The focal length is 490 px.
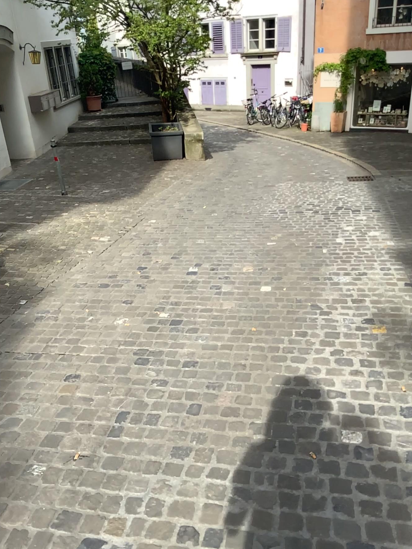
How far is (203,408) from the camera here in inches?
96.4

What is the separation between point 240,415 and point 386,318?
4.48 ft

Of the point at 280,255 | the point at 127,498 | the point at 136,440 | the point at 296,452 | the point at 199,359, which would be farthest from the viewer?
the point at 280,255

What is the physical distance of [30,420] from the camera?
2.46 m

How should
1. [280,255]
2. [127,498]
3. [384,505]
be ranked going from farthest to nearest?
[280,255]
[127,498]
[384,505]

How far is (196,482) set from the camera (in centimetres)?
200

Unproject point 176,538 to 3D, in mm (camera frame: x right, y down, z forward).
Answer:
(-107, 943, 1759)

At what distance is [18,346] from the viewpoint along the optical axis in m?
3.19

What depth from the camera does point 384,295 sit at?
3544mm

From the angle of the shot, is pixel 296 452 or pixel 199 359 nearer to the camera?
pixel 296 452

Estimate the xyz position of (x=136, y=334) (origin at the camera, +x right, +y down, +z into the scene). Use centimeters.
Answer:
(-46, 40, 324)

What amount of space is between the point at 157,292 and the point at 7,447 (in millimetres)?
1798

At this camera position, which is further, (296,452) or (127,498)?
(296,452)

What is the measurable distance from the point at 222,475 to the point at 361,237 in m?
3.42

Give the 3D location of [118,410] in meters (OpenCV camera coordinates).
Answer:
(-0.44, 0.69, 2.48)

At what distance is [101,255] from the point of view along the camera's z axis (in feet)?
15.5

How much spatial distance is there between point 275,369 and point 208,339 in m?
0.54

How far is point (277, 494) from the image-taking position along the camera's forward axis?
6.28ft

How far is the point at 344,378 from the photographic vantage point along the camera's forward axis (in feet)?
8.55

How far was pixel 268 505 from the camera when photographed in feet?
6.12

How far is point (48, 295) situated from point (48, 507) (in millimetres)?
2226

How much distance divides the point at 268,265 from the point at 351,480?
8.25 ft

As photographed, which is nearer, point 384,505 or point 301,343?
point 384,505
